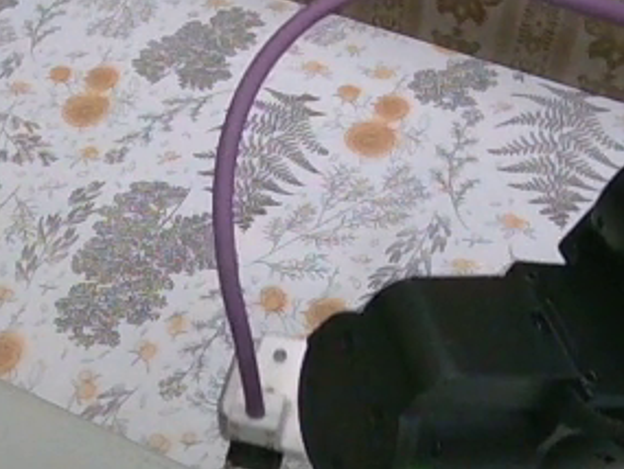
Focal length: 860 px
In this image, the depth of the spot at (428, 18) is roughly 82.9 centimetres.
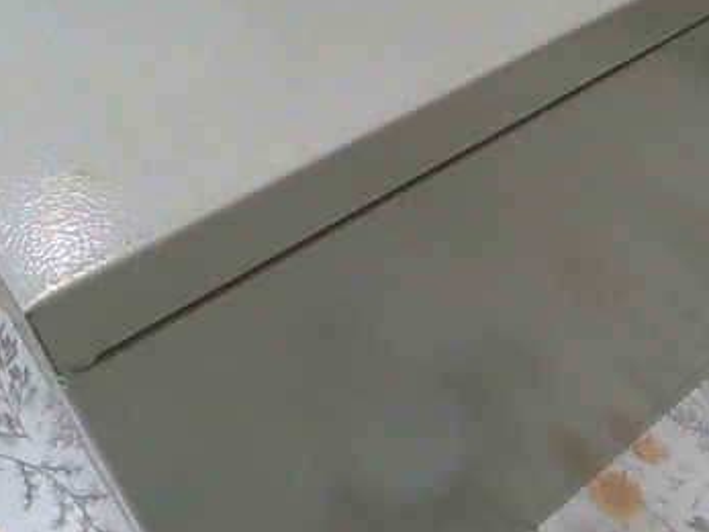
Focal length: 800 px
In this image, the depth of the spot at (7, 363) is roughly 54.6 centimetres.
